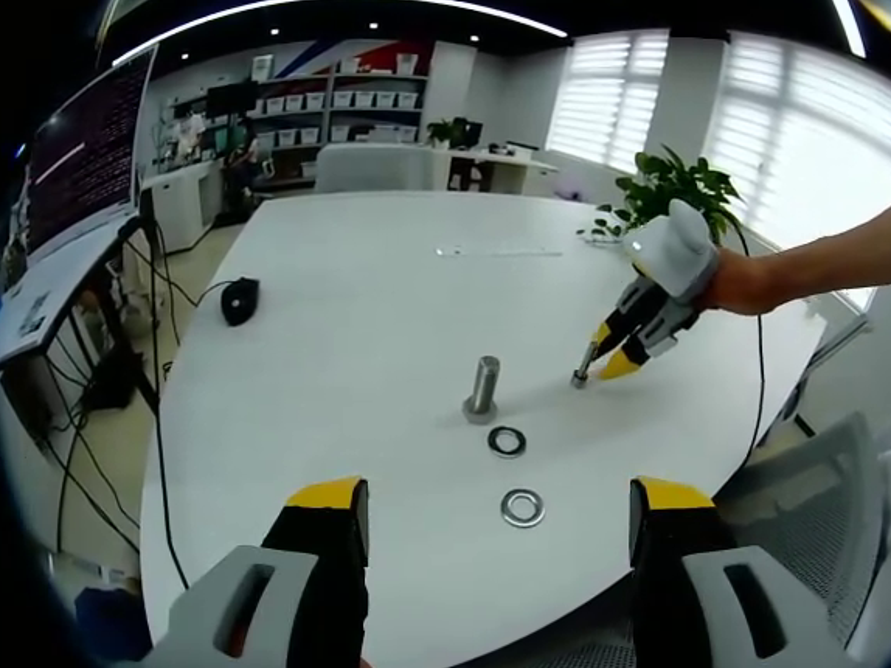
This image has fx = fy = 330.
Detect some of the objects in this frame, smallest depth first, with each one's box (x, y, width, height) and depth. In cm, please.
1. black computer mouse: [220, 278, 39, 48]; 35.1 cm
2. green potted plant: [577, 146, 163, 98]; 83.7 cm
3. green potted plant: [427, 120, 36, 28]; 271.0 cm
4. white storage bin: [306, 93, 18, 17]; 280.4 cm
5. white window blind: [546, 30, 123, 142]; 283.4 cm
6. white storage bin: [332, 92, 22, 15]; 296.4 cm
7. white storage bin: [377, 92, 19, 17]; 328.2 cm
8. white storage bin: [397, 92, 21, 17]; 341.1 cm

